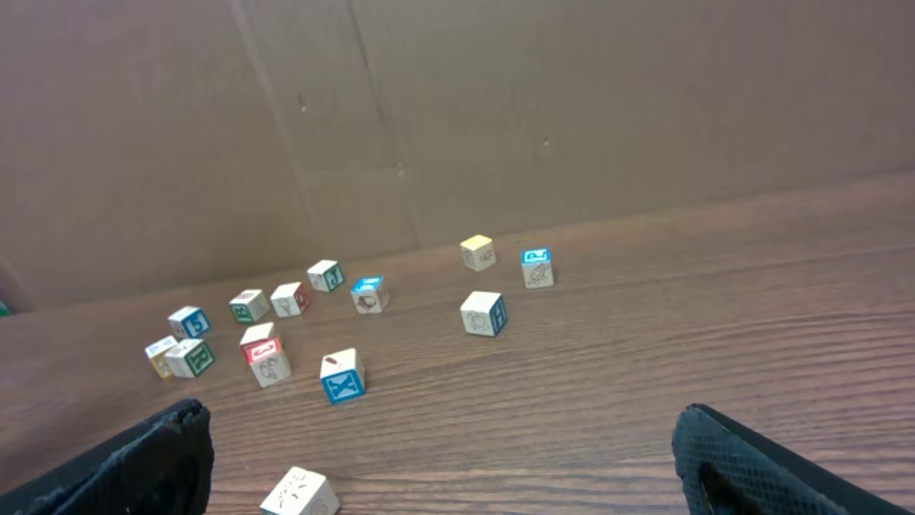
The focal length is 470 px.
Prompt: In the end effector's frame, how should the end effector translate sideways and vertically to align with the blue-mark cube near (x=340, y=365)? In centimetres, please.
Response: left: 10 cm / down: 18 cm

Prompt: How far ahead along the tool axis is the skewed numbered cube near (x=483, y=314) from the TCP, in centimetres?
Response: approx. 29 cm

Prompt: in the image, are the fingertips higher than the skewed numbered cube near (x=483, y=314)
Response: no

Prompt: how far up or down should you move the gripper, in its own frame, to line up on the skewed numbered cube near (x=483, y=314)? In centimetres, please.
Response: down: 15 cm

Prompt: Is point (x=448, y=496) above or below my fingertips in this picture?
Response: below

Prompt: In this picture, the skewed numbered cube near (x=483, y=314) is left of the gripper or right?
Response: right

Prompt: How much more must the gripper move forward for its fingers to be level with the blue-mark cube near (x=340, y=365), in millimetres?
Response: approx. 249 mm

